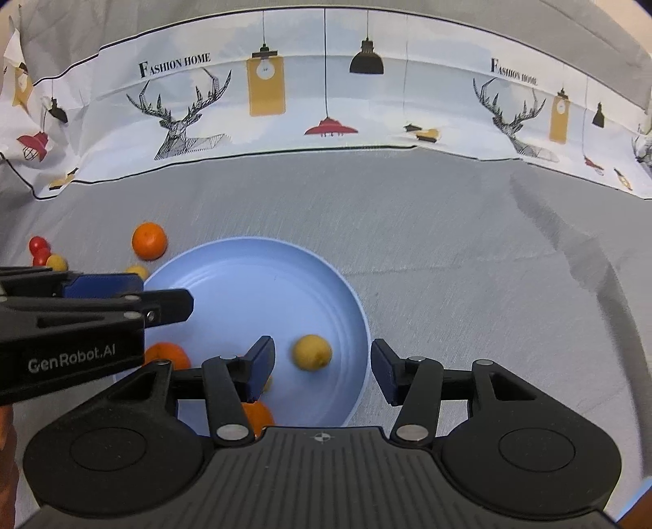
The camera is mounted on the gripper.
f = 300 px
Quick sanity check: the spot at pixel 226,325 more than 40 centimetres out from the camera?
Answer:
no
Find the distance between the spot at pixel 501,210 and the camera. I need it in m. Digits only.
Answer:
0.340
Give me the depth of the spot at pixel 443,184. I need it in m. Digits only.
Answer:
0.365
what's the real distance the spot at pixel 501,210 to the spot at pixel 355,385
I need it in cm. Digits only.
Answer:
29.5
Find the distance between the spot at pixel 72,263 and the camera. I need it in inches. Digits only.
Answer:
10.9
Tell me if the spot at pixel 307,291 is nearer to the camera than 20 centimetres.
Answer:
no
